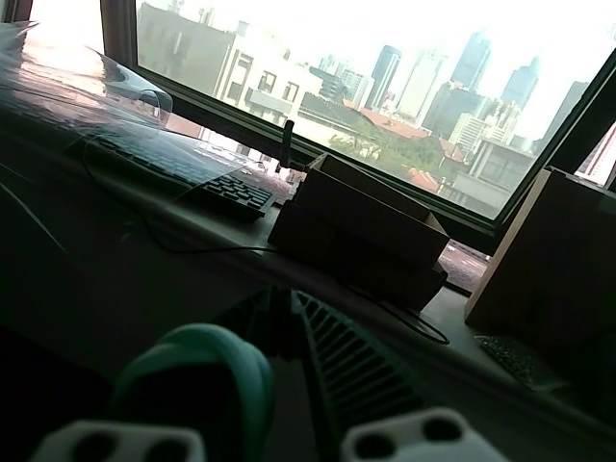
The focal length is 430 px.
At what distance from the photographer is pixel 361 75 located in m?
0.859

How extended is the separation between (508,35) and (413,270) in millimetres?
528

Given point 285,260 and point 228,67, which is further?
point 228,67

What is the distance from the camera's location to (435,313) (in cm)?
52.5

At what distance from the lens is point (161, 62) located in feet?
3.085

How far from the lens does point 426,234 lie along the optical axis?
466mm

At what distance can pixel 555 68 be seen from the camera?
30.46 inches

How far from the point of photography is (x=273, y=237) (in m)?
0.466

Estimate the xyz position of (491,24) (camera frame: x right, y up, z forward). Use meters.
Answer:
(0.299, 0.360, 0.759)

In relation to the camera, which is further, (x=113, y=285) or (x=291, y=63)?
(x=291, y=63)

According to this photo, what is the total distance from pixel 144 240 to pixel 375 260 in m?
0.246

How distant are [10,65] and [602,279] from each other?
0.787 metres

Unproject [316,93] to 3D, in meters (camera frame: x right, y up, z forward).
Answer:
(-0.008, 0.284, 0.898)

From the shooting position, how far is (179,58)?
92.7cm

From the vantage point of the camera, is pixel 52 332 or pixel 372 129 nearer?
pixel 52 332

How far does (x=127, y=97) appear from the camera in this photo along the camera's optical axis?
2.167 ft

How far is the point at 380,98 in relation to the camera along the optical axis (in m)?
0.876

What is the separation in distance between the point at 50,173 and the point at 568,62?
815 millimetres

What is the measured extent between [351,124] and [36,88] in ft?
1.855

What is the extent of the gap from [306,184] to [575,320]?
36.5 cm

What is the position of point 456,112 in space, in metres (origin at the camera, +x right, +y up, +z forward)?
(0.271, 0.235, 0.859)
